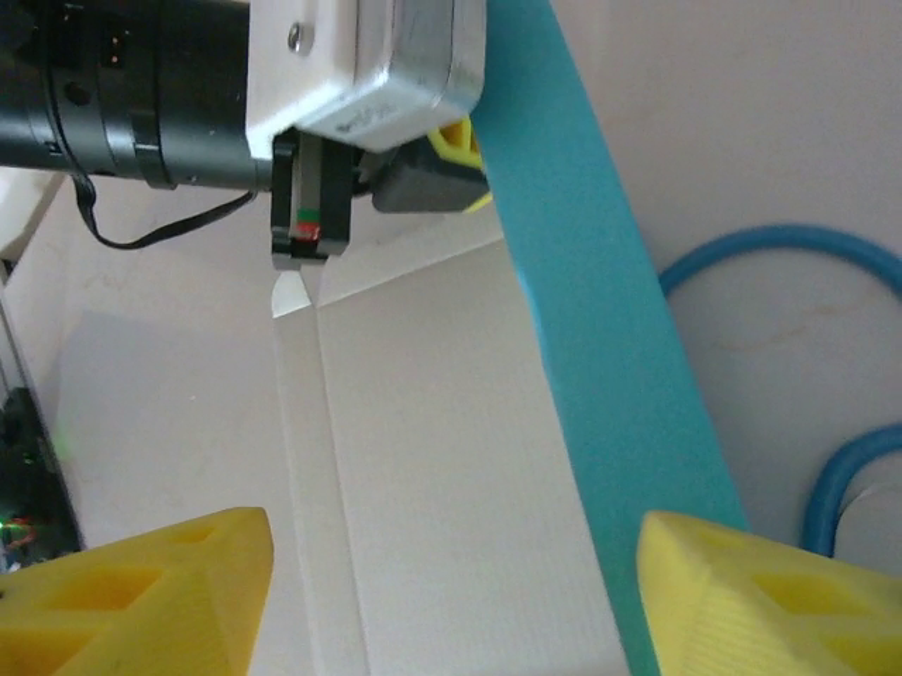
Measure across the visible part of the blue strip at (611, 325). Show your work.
Actual span ≈ 2.5 cm
Edges: (542, 346), (666, 310)
Span in pixels = √((666 - 542)² + (346 - 310)²) = 129 px
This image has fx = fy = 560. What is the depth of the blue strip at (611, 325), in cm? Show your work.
Distance from the camera = focal length · actual span / span in pixels = 560 · 2.5 / 129 = 10.9 cm
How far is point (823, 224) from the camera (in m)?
0.21
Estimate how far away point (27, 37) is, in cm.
13.8
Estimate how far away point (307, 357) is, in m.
0.34
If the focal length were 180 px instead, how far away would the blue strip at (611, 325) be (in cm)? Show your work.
Distance from the camera = focal length · actual span / span in pixels = 180 · 2.5 / 129 = 3.5 cm
